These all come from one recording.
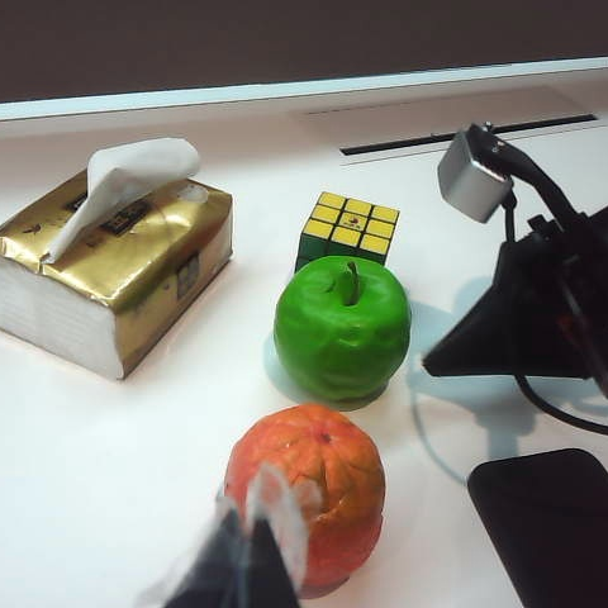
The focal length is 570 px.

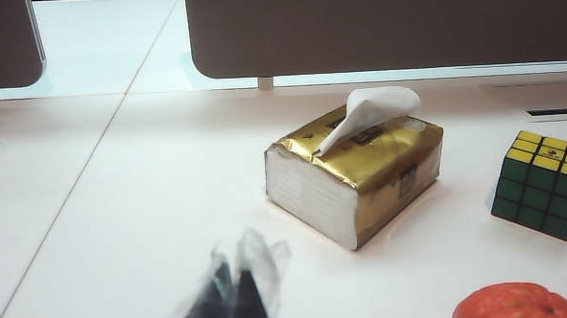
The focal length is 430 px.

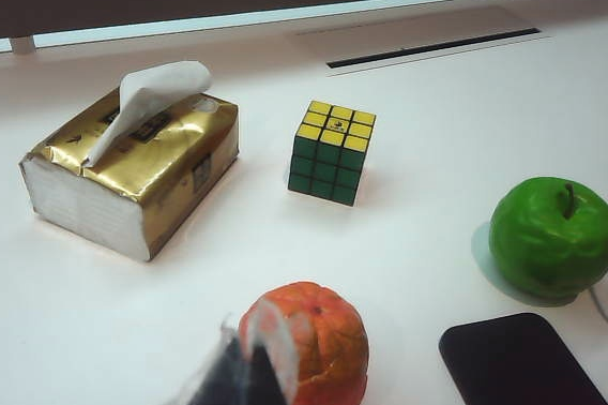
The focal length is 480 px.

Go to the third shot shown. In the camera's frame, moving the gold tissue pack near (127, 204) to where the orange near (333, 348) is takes 12.5 cm to the right, 6.3 cm down and 7.8 cm back.
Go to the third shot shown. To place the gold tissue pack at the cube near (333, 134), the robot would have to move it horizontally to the right in the image.
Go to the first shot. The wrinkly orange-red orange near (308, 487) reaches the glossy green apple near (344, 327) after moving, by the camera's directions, 1.9 cm to the right, 5.9 cm up and 7.2 cm forward.
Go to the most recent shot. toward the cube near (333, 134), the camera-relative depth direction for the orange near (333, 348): farther
